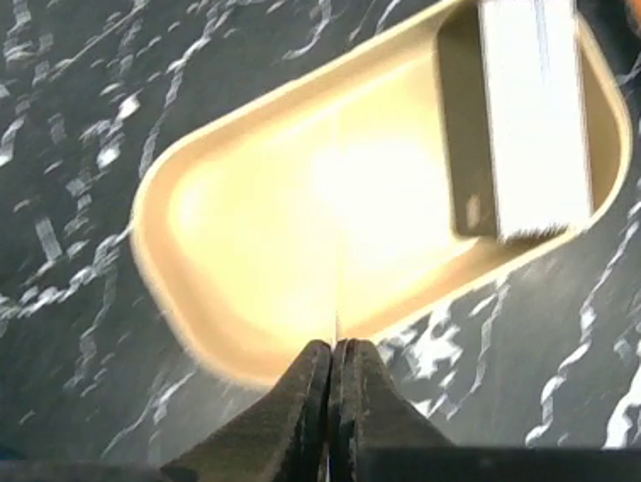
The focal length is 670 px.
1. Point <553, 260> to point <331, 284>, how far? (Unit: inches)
4.0 inches
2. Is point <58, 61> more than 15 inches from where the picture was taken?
no
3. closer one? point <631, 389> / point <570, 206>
point <570, 206>
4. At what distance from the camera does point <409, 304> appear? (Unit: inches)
11.1 inches
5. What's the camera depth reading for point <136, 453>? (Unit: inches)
11.8 inches
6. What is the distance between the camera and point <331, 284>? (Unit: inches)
11.5 inches
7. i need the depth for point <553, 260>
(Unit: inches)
11.6 inches
